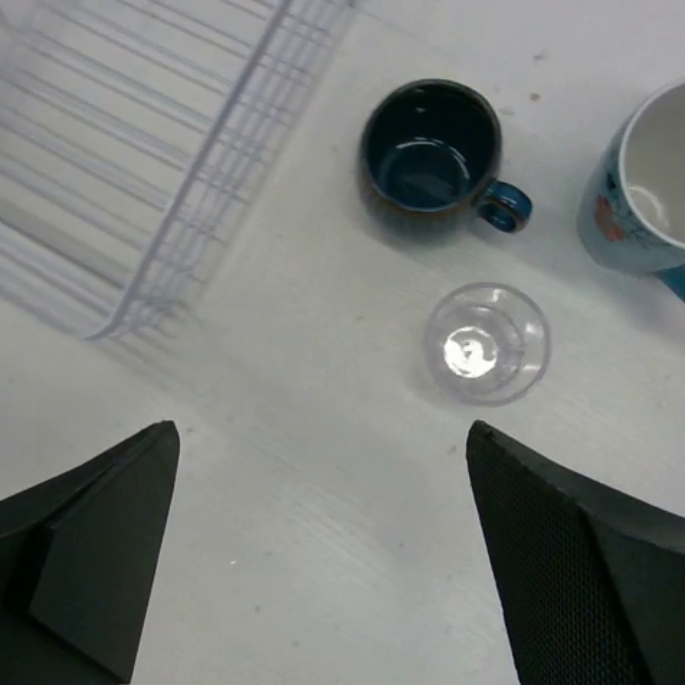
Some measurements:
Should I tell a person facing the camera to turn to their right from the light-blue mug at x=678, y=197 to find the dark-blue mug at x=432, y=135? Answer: yes
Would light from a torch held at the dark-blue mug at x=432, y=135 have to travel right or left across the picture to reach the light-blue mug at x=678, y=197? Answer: right
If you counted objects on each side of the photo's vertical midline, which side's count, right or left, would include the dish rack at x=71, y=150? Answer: left
